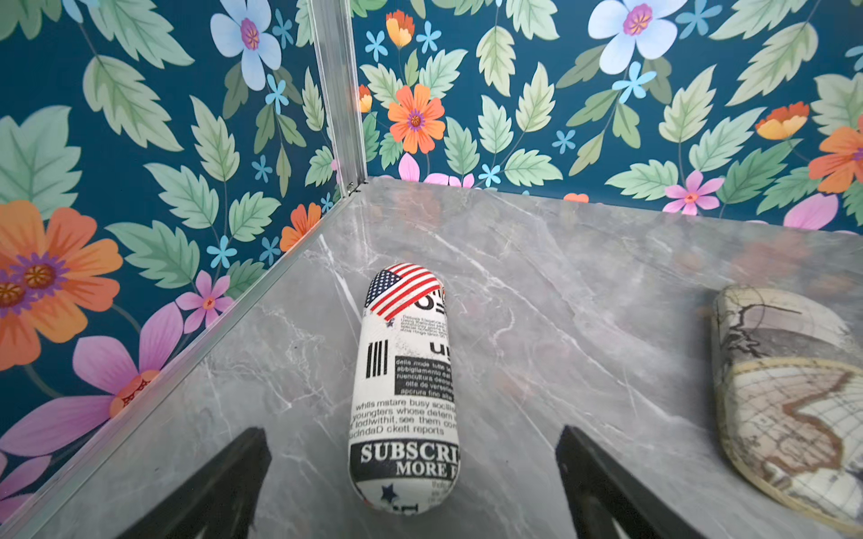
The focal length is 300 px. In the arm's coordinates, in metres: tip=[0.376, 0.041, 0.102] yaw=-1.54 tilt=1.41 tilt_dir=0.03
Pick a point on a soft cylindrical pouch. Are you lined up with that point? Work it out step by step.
Soft cylindrical pouch: pixel (405, 373)
Where the gripper would land if lowered vertically: (419, 521)
Offset right in the picture ≈ -0.007 m
Offset up in the picture ≈ 0.059 m
Picture right, in the arm's axes = (cos(yaw), sin(yaw)) = (cos(-1.54), sin(-1.54)) = (0.031, -1.000)
Picture up, in the arm's axes = (-sin(yaw), cos(yaw)) = (1.000, 0.031)
Move = offset right × picture right + offset up × picture up = -0.007 × (0.031, -1.000) + 0.059 × (1.000, 0.031) = (0.059, 0.009) m
Target = tip + move = (0.376, 0.041) + (0.059, 0.009) = (0.435, 0.050) m
Length of the move = √(0.059² + 0.009²) = 0.060 m
Lined up (within 0.02 m)? 0.060 ≥ 0.02, so no
